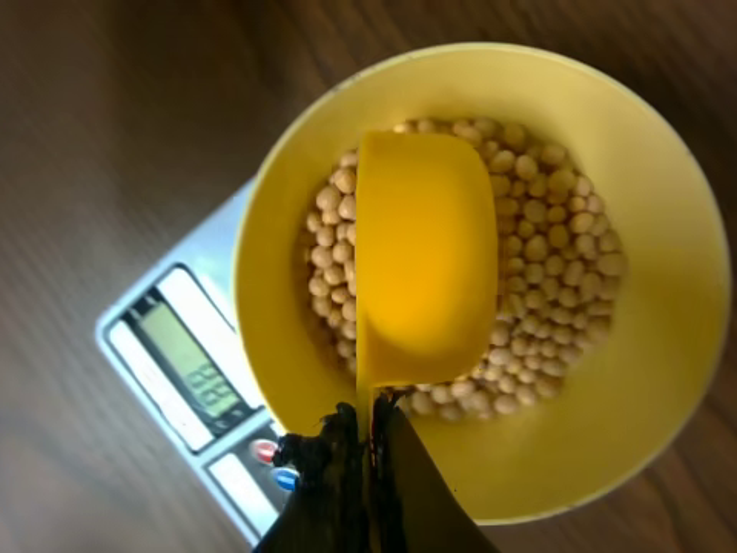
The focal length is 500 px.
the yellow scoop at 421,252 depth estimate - 9.9 cm.
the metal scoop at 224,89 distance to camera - Metal scoop not visible.
